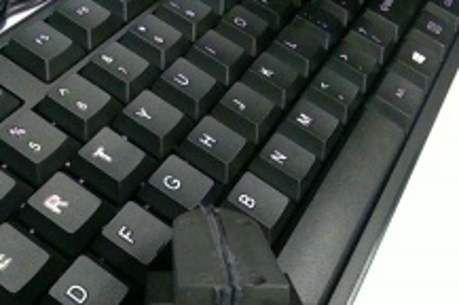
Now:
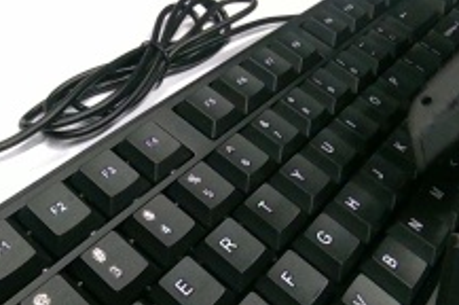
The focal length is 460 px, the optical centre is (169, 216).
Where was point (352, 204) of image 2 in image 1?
[207, 141]
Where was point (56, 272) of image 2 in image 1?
out of view
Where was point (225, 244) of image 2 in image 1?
[52, 204]
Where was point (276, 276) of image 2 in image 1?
[112, 233]
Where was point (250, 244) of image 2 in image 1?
[83, 200]
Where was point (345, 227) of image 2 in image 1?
[197, 168]
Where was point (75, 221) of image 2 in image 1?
out of view
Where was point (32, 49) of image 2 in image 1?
out of view
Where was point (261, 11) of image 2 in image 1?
out of view
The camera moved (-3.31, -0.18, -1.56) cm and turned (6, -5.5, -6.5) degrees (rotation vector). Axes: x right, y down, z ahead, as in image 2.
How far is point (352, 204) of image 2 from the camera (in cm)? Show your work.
In image 1: (207, 141)
Lens distortion: small
Without the rotation = (207, 141) rotated by (-6, 5.5, 6.5) degrees = (257, 196)
Parallax in x = 257 − 352 = -95 px
Pixels from centre = 257 − 169 = 88 px
Depth = (focal length × move right − pixels from centre × move ahead) ÷ parallax = (460 × (-3.31) − 88 × (-1.56)) ÷ (-95) = (-1522.6 − (-137.28)) ÷ (-95) = -1385.32 ÷ (-95) = 14.6 cm
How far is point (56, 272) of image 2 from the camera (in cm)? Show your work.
In image 1: out of view, so can't triangulate
Depth by eye ≈ 11.8 cm
